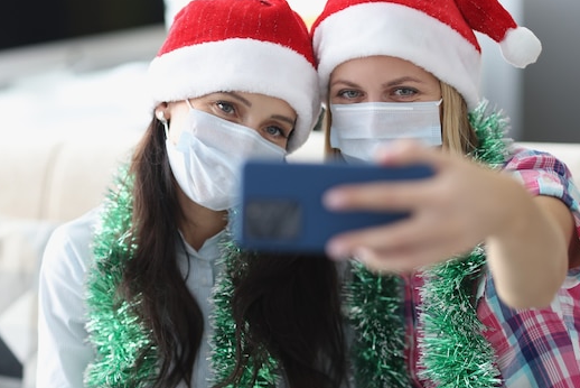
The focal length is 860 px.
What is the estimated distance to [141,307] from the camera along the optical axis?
4.01 feet

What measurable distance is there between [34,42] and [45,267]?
1217 millimetres

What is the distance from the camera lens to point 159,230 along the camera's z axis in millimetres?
1247

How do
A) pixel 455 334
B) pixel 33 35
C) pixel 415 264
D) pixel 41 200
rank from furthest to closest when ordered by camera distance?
pixel 33 35, pixel 41 200, pixel 455 334, pixel 415 264

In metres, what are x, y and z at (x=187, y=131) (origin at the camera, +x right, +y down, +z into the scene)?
(-0.14, -0.08, 1.17)

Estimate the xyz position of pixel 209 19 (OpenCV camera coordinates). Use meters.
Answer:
(-0.11, -0.25, 1.22)

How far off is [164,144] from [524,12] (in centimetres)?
167

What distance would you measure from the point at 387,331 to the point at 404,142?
63cm

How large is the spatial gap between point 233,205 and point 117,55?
1.41 metres

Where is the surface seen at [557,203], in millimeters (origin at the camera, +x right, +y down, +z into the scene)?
(318, 11, 1016)

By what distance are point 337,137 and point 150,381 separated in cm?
44

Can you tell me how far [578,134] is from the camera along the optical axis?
271 centimetres

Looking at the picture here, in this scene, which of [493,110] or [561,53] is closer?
[493,110]

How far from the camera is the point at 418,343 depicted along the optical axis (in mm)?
1219

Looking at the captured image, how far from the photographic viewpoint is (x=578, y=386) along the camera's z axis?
115 centimetres

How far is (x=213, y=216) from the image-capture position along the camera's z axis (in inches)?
51.1

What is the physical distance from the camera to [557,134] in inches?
107

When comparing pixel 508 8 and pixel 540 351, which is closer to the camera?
pixel 540 351

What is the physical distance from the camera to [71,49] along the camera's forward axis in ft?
7.98

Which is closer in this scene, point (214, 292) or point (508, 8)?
point (214, 292)

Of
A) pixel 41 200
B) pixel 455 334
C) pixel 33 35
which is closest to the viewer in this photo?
pixel 455 334

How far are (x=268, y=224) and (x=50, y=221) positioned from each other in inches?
46.3

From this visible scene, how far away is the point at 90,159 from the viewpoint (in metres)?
1.78
